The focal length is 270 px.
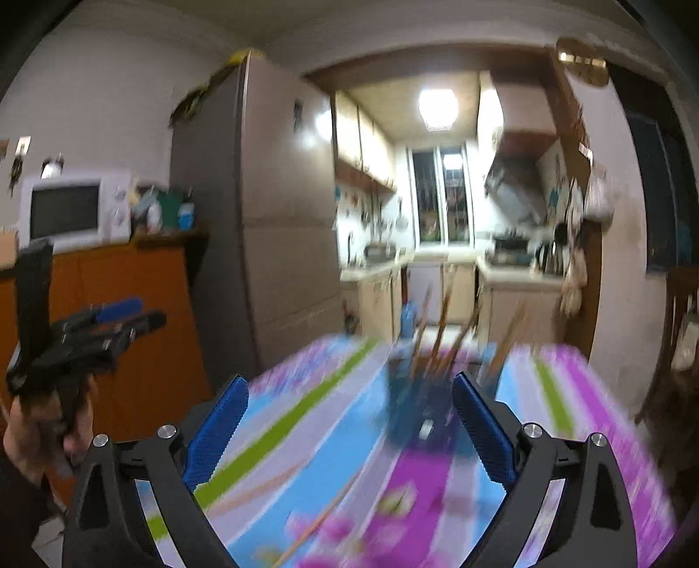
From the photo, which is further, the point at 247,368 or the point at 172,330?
the point at 247,368

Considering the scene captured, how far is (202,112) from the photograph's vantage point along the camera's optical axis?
0.81 m

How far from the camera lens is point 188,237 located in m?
0.80

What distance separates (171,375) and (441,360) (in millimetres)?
883

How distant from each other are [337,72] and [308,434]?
68.58 inches

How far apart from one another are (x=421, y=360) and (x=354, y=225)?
2.79 metres

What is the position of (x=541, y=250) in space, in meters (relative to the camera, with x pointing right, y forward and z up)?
(1.178, 1.315, 0.289)

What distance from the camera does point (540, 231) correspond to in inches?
68.19

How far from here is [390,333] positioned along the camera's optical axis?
93.27 inches

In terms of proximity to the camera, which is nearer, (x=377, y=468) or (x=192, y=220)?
(x=377, y=468)

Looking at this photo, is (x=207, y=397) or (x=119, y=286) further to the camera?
(x=207, y=397)

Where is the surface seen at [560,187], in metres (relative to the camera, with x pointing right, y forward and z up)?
(1.345, 1.201, 0.702)

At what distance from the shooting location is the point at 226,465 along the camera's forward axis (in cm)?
30.8

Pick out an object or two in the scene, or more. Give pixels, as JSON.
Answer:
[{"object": "white microwave", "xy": [74, 214]}]

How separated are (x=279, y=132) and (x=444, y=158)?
288.9cm

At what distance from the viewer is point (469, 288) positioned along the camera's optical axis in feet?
8.79

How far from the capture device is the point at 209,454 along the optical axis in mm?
71

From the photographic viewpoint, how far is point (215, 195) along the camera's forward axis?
0.83m
